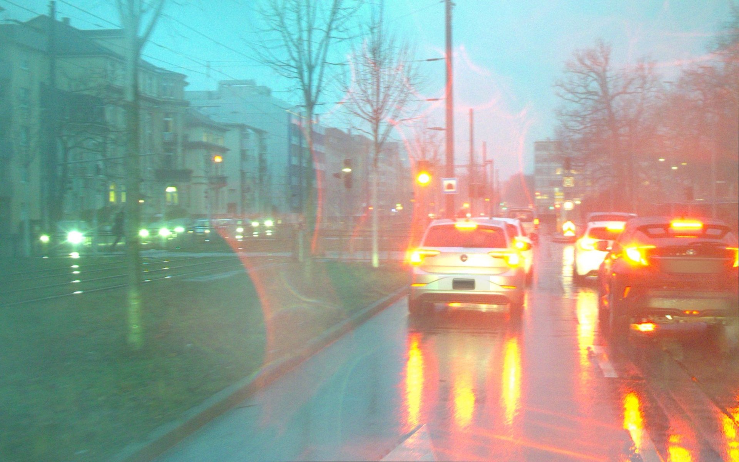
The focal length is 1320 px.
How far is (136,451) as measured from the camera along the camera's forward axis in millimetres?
7758

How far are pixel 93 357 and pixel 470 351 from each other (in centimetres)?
704

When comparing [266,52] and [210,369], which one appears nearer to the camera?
[210,369]

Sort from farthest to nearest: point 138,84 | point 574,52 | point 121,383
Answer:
point 574,52, point 138,84, point 121,383

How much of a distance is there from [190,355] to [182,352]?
0.19m

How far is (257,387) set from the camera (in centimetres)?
1085

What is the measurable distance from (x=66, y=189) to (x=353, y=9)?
31399 millimetres

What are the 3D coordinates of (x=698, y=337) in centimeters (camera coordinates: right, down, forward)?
(386, 129, 1538)

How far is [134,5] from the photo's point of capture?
12686 mm

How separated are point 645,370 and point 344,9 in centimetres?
975

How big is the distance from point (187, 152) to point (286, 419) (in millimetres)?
51925

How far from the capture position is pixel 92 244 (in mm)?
47393

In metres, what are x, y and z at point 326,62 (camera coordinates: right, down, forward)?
(-0.69, -2.81, 22.83)

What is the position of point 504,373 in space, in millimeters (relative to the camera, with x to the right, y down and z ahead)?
(1961, 2078, 18786)

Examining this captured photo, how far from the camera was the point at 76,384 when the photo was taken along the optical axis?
36.1ft

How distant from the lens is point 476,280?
1883cm

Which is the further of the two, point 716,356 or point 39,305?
point 39,305

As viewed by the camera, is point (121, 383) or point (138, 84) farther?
point (138, 84)

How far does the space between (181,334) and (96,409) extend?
6.14m

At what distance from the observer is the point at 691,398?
15355mm

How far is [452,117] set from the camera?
49.5 metres

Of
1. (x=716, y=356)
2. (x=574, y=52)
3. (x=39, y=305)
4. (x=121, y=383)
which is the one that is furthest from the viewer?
(x=574, y=52)

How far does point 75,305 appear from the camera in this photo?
2012 cm
